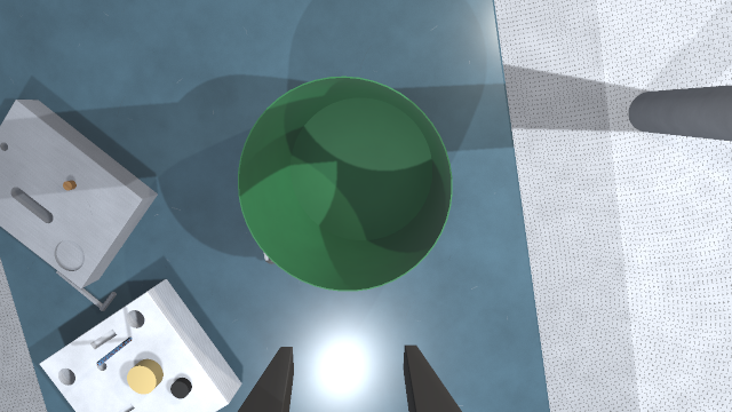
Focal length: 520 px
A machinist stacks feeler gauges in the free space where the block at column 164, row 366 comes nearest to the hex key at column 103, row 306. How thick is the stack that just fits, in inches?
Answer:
0.3 in
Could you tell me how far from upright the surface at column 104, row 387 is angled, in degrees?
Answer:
90°
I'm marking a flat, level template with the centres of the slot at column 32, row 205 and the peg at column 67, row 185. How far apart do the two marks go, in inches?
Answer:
2.1 in
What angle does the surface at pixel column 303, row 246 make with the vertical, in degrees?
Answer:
6°
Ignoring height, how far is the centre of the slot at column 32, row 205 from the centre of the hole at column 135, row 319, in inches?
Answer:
6.4 in
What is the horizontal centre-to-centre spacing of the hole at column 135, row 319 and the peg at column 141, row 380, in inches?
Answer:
2.4 in
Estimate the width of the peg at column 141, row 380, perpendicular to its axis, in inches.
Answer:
1.3 in
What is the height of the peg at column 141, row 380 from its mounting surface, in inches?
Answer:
0.6 in
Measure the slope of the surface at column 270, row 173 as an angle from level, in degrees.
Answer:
82°
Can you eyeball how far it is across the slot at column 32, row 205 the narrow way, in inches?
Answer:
0.5 in
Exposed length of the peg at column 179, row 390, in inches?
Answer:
0.3 in
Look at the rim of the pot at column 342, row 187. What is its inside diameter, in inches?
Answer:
6.8 in
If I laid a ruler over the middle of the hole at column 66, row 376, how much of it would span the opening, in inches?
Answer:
0.8 in
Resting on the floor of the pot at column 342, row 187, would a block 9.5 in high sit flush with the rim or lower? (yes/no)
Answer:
no
